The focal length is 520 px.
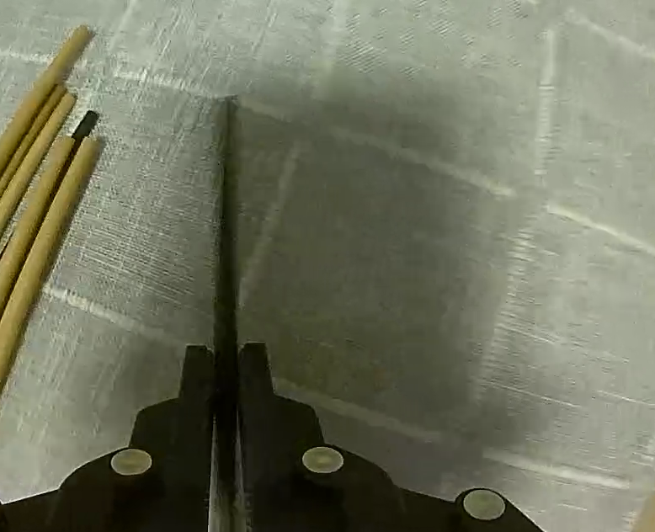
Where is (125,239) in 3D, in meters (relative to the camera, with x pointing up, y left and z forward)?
(0.007, 0.057, 0.138)

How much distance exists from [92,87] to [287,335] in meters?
0.098

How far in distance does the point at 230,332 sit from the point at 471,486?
0.080m

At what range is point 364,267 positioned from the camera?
0.139m

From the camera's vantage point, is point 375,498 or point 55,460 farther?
point 55,460

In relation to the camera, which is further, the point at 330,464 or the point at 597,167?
the point at 597,167

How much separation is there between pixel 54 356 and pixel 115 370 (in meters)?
0.020

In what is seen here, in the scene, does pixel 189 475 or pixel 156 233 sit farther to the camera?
pixel 156 233

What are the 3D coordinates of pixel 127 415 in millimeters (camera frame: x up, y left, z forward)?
(-42, 53, 130)

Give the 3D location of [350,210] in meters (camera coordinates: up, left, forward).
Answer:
(0.015, -0.006, 0.142)

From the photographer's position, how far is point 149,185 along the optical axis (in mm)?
140

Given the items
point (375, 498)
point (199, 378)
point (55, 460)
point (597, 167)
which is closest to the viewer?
point (375, 498)

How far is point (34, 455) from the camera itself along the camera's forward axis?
12.6 cm

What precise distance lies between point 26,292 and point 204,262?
0.053 meters

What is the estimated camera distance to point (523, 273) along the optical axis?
0.141 m

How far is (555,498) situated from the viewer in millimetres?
132

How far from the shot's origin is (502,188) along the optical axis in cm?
14.4

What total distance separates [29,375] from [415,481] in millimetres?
113

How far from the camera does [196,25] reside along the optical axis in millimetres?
149

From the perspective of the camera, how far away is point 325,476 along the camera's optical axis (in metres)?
0.078

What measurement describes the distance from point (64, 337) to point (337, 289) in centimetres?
7.8

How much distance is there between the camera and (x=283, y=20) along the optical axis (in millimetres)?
150

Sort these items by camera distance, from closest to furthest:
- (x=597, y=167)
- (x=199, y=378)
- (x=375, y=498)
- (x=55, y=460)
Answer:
(x=375, y=498) < (x=199, y=378) < (x=55, y=460) < (x=597, y=167)
